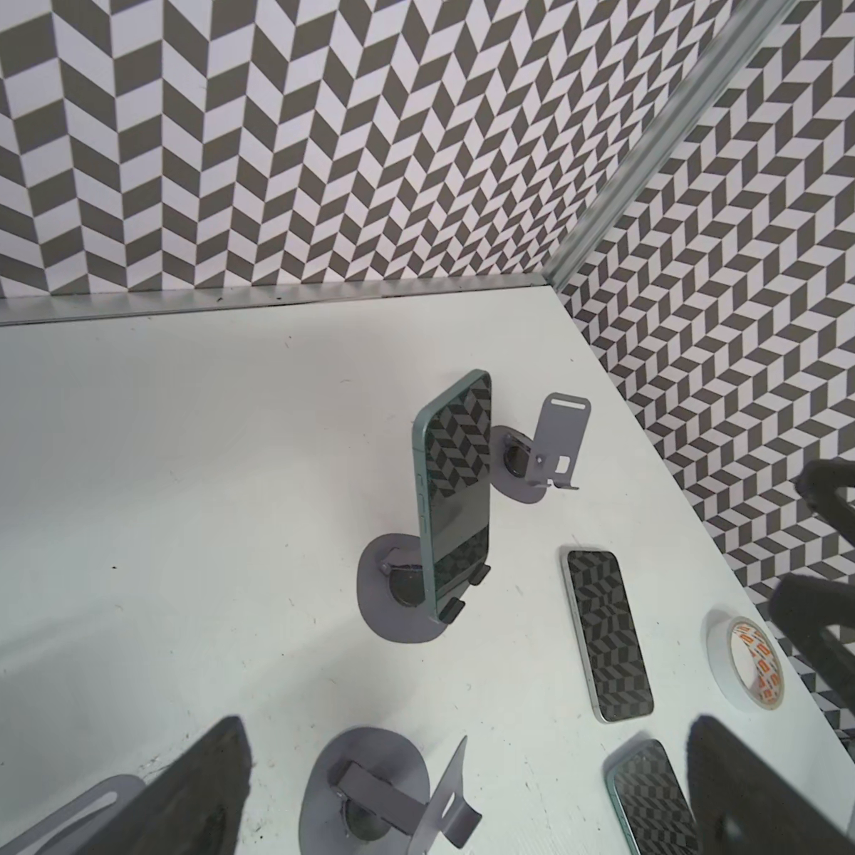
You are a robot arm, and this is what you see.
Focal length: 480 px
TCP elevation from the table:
0.253 m
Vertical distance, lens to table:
0.347 m
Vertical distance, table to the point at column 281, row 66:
0.177 m
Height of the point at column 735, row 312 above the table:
0.156 m
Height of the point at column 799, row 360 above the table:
0.178 m
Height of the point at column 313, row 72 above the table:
0.178 m
